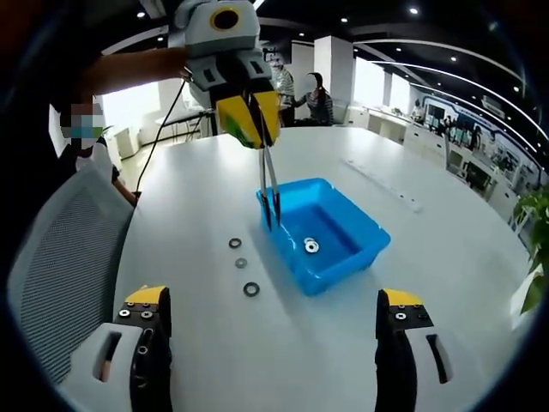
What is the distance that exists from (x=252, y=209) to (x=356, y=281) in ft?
0.682

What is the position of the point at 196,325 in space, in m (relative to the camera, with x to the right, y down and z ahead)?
(-0.086, 0.125, 0.153)

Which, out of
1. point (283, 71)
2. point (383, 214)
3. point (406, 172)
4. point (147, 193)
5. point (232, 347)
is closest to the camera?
point (232, 347)

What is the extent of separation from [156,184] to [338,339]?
50.1cm

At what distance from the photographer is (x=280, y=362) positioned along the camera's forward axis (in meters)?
0.128

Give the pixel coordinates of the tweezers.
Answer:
(276, 201)

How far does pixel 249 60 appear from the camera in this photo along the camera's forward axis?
0.135 meters

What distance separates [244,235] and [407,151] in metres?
0.910

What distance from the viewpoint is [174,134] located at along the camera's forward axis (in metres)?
3.581

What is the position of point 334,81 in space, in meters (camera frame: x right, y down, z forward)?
(1.395, -3.033, 3.318)

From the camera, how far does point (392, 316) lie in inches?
2.60

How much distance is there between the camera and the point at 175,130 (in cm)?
353.3

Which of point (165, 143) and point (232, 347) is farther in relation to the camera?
point (165, 143)

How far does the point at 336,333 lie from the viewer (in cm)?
15.0

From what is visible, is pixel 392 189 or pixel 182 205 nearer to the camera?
pixel 182 205

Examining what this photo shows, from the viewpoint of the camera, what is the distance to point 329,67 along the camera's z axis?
10.142 ft

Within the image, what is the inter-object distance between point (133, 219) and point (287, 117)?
2.432m

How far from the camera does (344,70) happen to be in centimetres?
320.8
